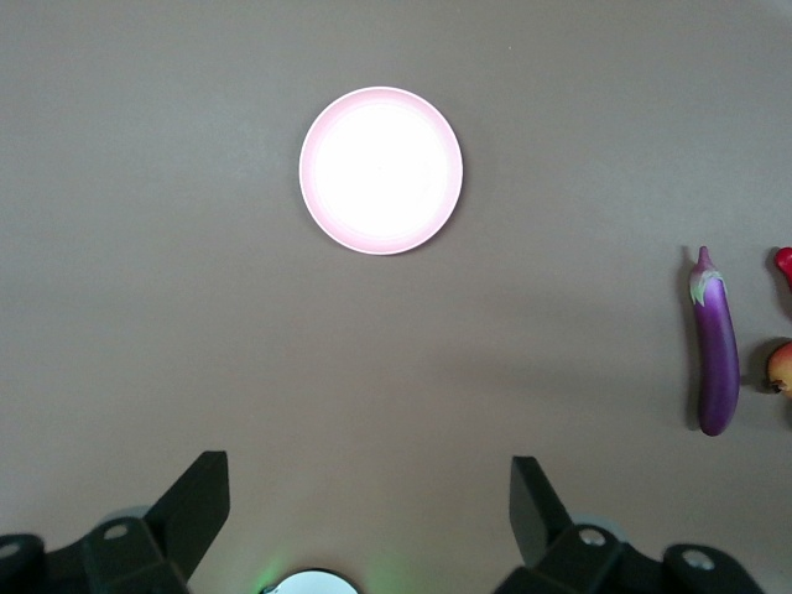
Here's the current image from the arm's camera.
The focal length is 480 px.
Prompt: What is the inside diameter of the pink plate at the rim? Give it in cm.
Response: 18.5 cm

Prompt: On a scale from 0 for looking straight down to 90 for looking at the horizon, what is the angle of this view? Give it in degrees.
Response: 10 degrees

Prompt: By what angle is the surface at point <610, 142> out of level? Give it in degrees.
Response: 0 degrees

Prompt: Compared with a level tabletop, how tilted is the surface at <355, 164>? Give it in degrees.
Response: 1 degree

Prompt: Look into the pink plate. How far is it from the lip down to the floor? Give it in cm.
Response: 1.6 cm

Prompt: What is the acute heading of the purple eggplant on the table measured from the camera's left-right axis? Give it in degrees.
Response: 80 degrees

